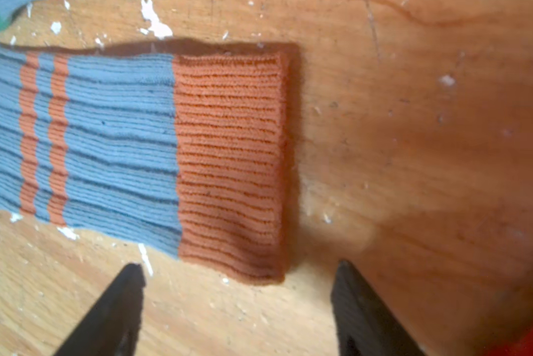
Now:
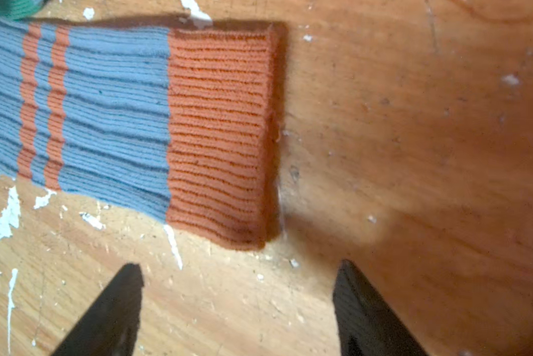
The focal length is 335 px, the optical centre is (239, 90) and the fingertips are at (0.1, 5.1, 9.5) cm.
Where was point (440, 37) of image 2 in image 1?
[381, 41]
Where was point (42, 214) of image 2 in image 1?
[19, 227]
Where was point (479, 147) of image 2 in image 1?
[421, 147]
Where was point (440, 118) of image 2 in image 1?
[385, 119]
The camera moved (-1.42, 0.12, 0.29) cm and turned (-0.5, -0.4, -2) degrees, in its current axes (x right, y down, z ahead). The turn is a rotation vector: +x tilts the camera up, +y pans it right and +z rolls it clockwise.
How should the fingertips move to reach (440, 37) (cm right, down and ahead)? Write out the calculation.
Same point in image 1: (381, 41)
Lens distortion: small
Corrected for the turn = (381, 41) rotated by (0.5, 0.4, 2) degrees = (386, 43)
Shift in x = 386 - 440 = -54 px
Pixels from centre = 386 - 239 = 147 px
Depth = (focal length · move right - pixels from centre · move ahead) / shift = (335 · (-1.42) - 147 · 0.29) / (-54) = (-475.7 - 42.63) / (-54) = -518.33 / (-54) = 9.6 cm
Right of the camera = (x - centre x) · depth / focal length = (440 - 239) · 9.6 / 335 = 5.8 cm
Down from the camera = (y - centre y) · depth / focal length = (37 - 90) · 9.6 / 335 = -1.5 cm
Offset = (right, down, depth) - fingertips = (5.8, -1.5, 9.6) - (0.1, 5.1, 9.5) = (5.7, -6.6, 0.1) cm
If I closed now, would that point be between the fingertips? no
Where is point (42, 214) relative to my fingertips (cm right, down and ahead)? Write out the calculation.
Same point in image 1: (19, 227)
Lens distortion: small
Corrected for the turn = (19, 227) rotated by (0.5, 0.4, 2) degrees = (19, 215)
Shift in x = 19 - 42 = -23 px
Pixels from centre = 19 - 239 = -220 px
Depth = (focal length · move right - pixels from centre · move ahead) / shift = (335 · (-1.42) - (-220) · 0.29) / (-23) = (-475.7 - (-63.8)) / (-23) = -411.9 / (-23) = 17.9 cm
Right of the camera ≈ -10.5 cm
Down from the camera ≈ 6.2 cm
Offset = (right, down, depth) - fingertips = (-10.5, 6.2, 17.9) - (0.1, 5.1, 9.5) = (-10.6, 1.1, 8.4) cm
If I closed now, would that point be between the fingertips? no
